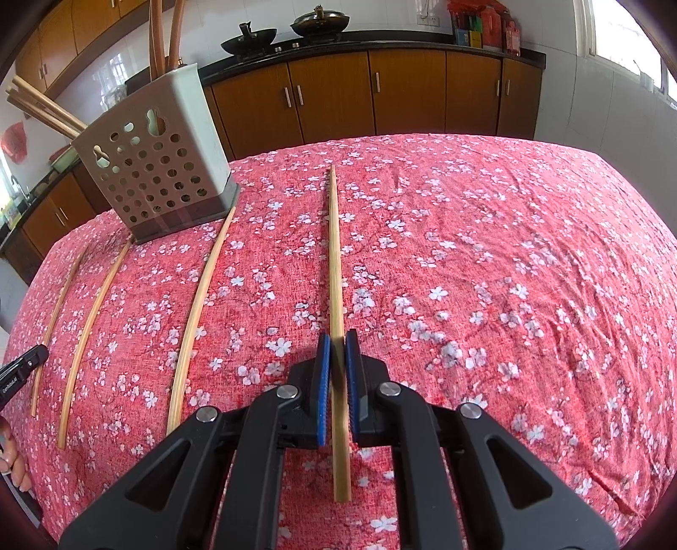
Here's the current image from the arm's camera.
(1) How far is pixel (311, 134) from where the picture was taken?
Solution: I'd estimate 1.212 m.
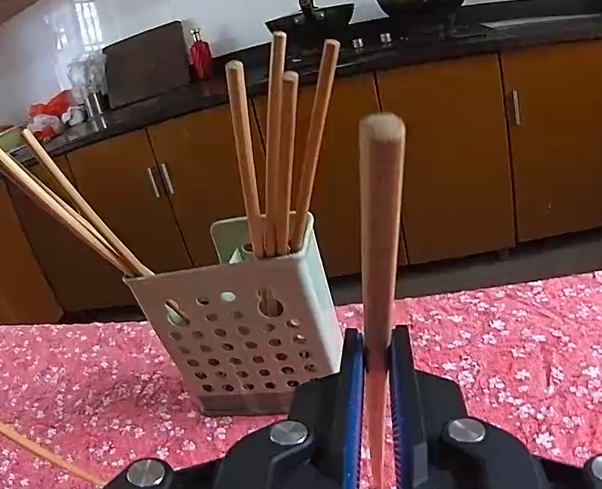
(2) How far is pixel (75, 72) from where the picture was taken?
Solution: I'd estimate 1.881 m.
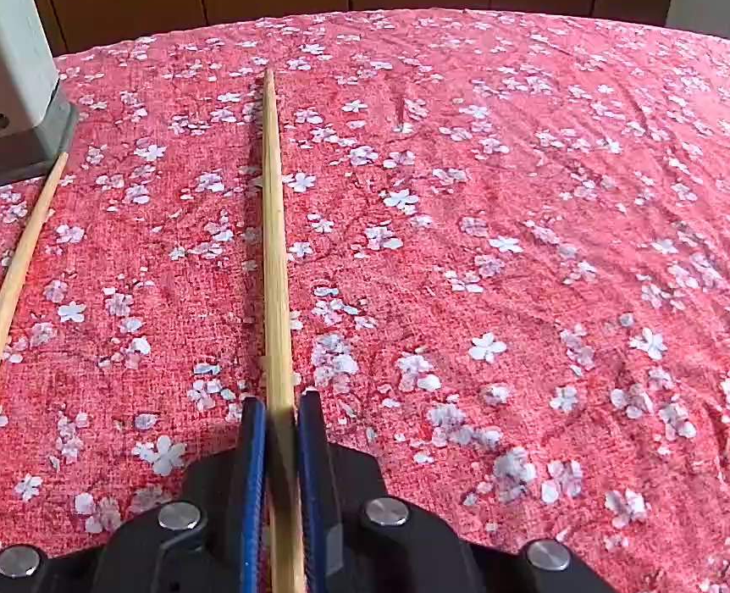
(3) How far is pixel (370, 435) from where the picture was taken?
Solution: I'd estimate 0.132 m.
